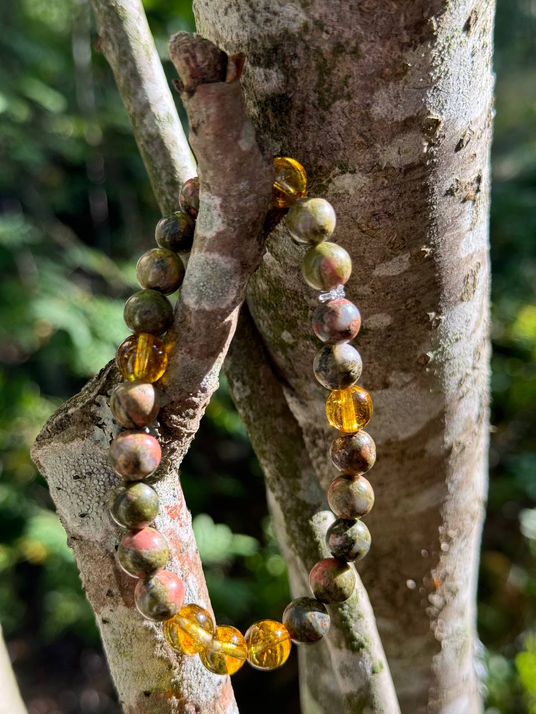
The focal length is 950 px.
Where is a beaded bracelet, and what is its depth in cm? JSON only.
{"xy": [145, 445], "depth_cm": 14.2}
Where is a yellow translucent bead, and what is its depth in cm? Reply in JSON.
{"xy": [189, 630], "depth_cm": 15.1}
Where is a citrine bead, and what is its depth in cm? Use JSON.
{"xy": [267, 644], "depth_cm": 16.0}
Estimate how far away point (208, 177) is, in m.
0.137
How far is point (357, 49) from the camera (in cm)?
13.9
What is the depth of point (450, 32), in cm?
14.1
